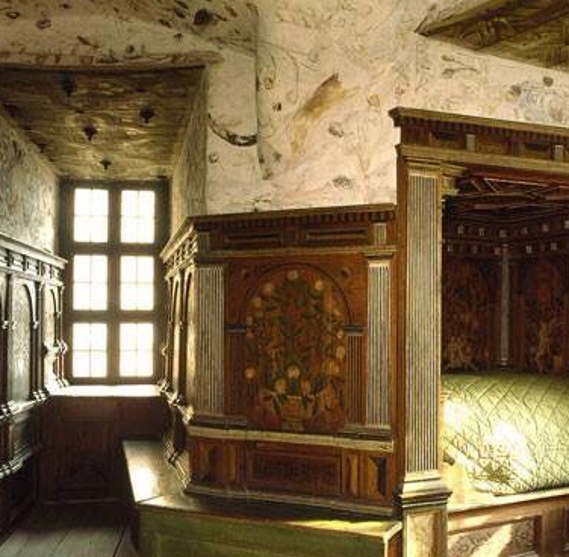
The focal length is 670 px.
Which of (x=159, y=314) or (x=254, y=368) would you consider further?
(x=159, y=314)

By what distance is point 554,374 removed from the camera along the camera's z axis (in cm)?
585

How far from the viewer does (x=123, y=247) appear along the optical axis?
7360mm

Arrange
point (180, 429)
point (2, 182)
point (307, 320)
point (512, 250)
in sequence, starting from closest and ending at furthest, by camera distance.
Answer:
point (307, 320), point (180, 429), point (2, 182), point (512, 250)

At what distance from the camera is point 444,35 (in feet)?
11.4

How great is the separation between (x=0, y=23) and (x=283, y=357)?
2946 millimetres

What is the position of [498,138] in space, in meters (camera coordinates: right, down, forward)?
(1.10, -0.71, 3.39)

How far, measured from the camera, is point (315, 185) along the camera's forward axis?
143 inches

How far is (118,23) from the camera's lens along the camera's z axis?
4623 millimetres

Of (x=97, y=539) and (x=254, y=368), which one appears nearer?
(x=254, y=368)

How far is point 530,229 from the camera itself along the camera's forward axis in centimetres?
625

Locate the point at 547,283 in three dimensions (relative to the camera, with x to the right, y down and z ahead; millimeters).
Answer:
(2460, 52, 6130)

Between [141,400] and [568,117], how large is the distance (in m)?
4.00

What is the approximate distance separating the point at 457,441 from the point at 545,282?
2.80 m

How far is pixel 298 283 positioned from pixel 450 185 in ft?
3.05

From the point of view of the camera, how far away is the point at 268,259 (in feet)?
11.8

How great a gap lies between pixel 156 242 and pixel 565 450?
479 cm

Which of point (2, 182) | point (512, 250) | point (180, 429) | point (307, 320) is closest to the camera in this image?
point (307, 320)

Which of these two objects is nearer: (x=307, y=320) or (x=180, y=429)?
(x=307, y=320)

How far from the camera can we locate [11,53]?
15.0 ft

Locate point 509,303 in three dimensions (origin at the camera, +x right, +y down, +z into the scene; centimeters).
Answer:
(223, 25, 650)

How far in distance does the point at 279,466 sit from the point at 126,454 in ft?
6.18

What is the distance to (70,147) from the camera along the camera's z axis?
6.36m
